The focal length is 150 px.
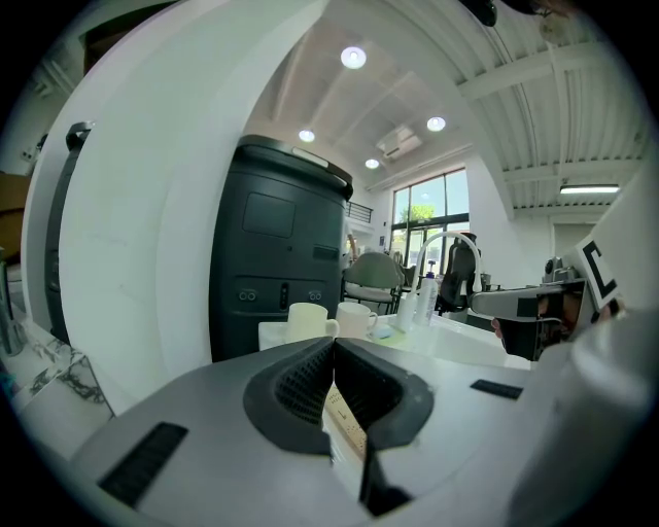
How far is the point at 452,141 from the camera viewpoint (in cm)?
320.6

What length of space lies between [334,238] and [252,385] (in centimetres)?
57.6

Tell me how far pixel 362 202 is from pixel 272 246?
23.476ft

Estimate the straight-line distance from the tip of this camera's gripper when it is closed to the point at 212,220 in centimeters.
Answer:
37.1

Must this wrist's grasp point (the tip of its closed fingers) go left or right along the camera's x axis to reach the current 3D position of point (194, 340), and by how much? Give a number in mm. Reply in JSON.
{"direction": "left", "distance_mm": 277}

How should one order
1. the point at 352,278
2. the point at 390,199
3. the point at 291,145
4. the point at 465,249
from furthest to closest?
1. the point at 390,199
2. the point at 465,249
3. the point at 352,278
4. the point at 291,145

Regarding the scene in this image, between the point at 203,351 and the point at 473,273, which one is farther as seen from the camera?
the point at 473,273

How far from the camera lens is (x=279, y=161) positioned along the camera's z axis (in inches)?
17.04

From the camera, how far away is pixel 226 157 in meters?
0.282

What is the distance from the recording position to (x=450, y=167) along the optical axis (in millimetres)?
3959

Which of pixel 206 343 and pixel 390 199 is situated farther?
pixel 390 199

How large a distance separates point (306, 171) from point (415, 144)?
19.103 ft

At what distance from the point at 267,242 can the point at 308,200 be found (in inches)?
8.09

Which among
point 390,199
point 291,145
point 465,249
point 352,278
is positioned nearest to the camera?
point 291,145

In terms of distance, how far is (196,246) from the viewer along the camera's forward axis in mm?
233

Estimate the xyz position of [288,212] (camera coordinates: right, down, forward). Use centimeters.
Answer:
(-13.8, -16.1, 48.0)

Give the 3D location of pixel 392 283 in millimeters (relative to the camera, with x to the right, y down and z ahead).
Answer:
(495, 172, 1200)

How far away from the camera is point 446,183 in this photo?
14.861ft

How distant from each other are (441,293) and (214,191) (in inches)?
76.79

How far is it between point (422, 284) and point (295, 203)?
56.0 centimetres

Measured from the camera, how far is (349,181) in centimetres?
56.4

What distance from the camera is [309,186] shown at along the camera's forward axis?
515 millimetres

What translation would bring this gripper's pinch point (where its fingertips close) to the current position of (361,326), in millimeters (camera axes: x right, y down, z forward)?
(66, 105, 250)

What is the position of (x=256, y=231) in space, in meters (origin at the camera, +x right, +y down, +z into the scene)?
(-0.222, -0.093, 0.432)

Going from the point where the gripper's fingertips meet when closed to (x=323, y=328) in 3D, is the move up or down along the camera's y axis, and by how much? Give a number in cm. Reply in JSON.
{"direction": "down", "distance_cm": 8.9}

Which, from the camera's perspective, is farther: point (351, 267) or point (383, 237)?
point (383, 237)

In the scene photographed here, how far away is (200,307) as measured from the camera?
272mm
